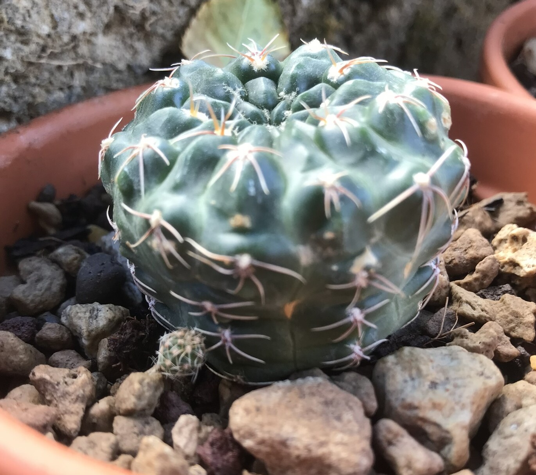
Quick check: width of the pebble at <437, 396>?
1.6 cm

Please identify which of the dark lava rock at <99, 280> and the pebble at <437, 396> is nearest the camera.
The pebble

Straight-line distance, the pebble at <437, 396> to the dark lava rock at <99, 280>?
6.1 cm

